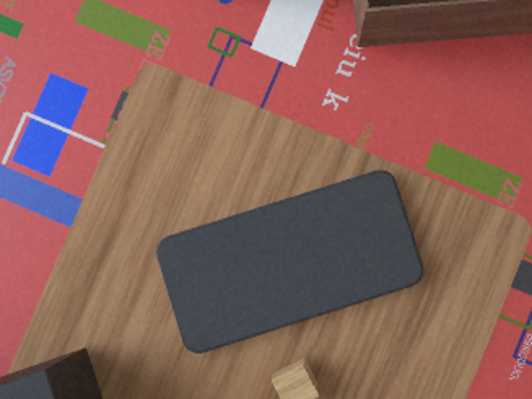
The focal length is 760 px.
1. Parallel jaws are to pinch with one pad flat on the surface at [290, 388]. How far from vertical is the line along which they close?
0°
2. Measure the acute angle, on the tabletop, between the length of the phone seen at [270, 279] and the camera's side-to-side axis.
17°
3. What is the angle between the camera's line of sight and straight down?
4°
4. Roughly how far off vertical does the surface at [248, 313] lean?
90°
